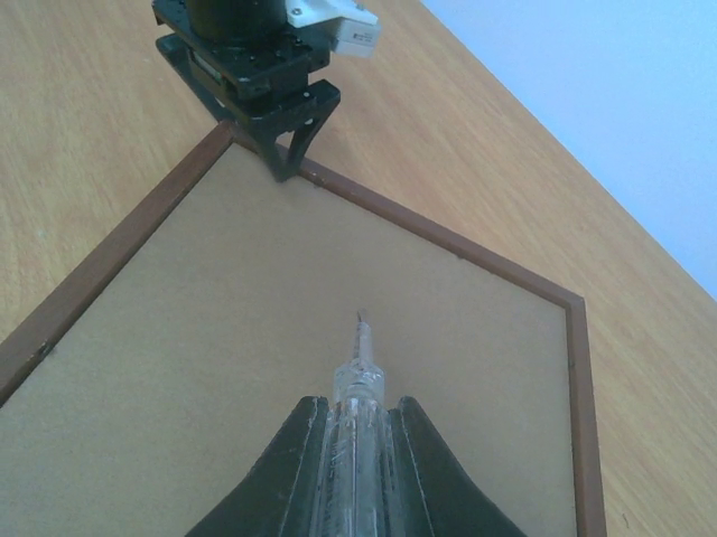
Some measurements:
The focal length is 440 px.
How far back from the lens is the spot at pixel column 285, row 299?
That's 28.2 centimetres.
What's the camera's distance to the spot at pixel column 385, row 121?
Its depth is about 45.2 centimetres.
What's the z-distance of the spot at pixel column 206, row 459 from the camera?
It's about 21.4 centimetres away.
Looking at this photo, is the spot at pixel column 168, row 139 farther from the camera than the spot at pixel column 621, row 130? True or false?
false
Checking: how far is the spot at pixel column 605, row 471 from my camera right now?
It's 29.4 centimetres away.
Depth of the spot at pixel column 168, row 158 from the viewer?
Estimated at 32.0 centimetres.
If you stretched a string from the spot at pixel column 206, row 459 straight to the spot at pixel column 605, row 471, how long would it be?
Best guess: 25.9 centimetres.
